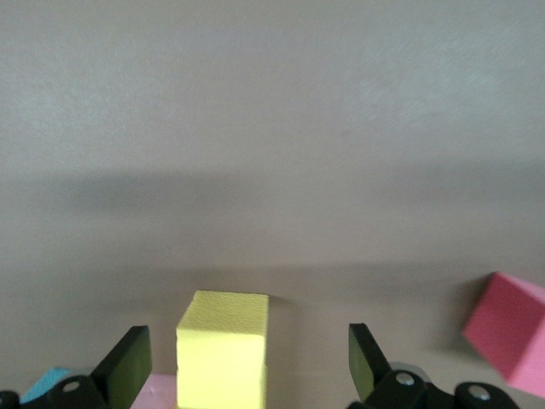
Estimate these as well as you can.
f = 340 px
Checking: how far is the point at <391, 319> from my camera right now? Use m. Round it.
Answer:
0.28 m
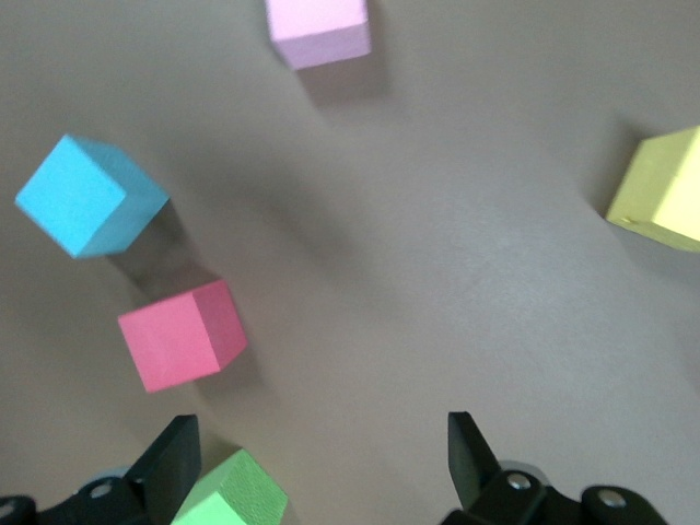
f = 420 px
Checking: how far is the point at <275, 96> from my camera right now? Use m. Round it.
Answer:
0.33 m
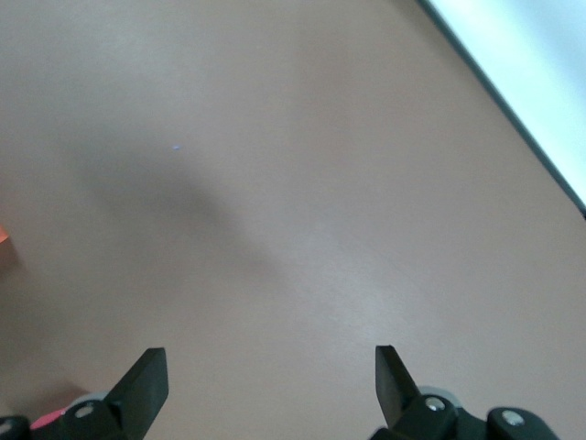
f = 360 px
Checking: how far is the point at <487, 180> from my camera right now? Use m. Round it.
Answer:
0.43 m
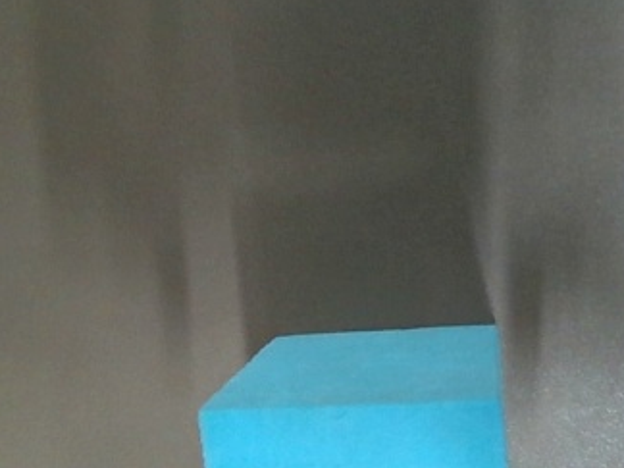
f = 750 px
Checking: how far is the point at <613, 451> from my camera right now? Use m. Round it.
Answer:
0.19 m
